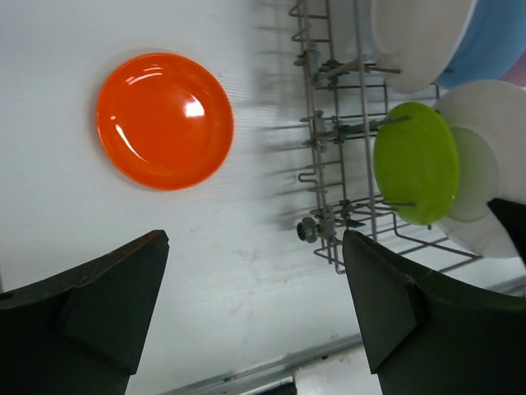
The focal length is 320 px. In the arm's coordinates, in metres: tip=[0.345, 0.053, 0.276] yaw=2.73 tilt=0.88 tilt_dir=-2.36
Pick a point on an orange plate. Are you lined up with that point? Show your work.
Orange plate: at (164, 119)
Where the gripper would land if it went straight down: (173, 198)
Gap right in the picture ~ -0.009 m
Gap up in the picture ~ 0.091 m
Picture right, in the arm's axes = (cos(yaw), sin(yaw)) = (cos(2.73), sin(2.73)) = (-0.916, 0.400)
Picture up, in the arm's axes = (-sin(yaw), cos(yaw)) = (-0.400, -0.916)
Move = gap right * picture right + gap up * picture up = -0.009 * (-0.916, 0.400) + 0.091 * (-0.400, -0.916) = (-0.028, -0.087) m
New position = tip + move = (0.345, 0.053) + (-0.028, -0.087) = (0.317, -0.034) m
Distance to move = sqrt((-0.028)**2 + (-0.087)**2) = 0.091 m
Lined up (within 0.02 m)? 0.091 >= 0.02, so no
